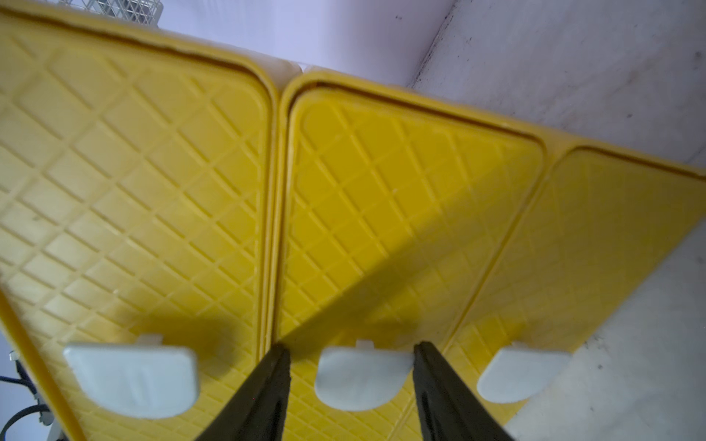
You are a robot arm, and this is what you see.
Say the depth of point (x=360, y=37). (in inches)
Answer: 12.2 in
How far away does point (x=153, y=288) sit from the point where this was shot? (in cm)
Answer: 7.4 cm
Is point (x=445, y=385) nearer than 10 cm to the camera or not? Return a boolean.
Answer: True
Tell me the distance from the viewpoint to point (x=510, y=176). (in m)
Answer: 0.069 m
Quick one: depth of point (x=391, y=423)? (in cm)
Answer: 12.1 cm
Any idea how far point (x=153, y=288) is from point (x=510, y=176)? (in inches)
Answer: 4.3 in
